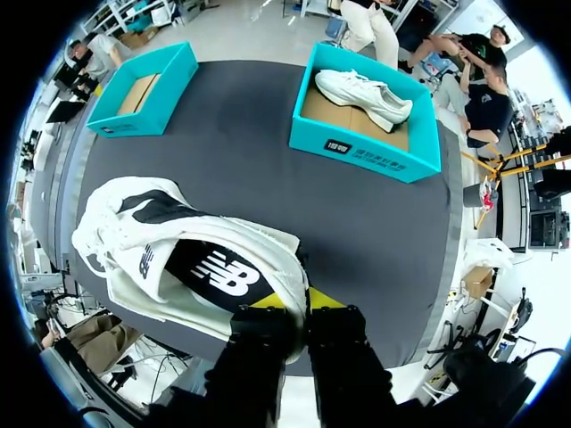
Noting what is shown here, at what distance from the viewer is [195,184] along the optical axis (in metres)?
0.425

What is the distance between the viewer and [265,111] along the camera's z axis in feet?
1.478

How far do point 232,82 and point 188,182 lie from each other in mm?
341

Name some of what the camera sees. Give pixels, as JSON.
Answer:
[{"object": "shoe", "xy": [179, 268]}]

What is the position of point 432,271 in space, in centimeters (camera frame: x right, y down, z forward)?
(44.5, 17.5, 49.7)

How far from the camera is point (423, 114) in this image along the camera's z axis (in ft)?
1.353

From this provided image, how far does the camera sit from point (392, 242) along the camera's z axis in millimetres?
479

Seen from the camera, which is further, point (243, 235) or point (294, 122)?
point (294, 122)

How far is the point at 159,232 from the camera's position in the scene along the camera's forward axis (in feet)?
0.287

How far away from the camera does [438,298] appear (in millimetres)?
500

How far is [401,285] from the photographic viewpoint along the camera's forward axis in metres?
0.480

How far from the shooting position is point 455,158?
0.533 m

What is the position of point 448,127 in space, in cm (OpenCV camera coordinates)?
(108.2, -67.3, 91.7)

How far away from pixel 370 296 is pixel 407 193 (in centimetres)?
32.0

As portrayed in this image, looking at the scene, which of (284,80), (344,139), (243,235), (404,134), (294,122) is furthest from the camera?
(404,134)

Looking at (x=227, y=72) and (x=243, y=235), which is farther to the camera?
(x=227, y=72)

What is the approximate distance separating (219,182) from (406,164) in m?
0.458

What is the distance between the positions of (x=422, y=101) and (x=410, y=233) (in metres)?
0.426
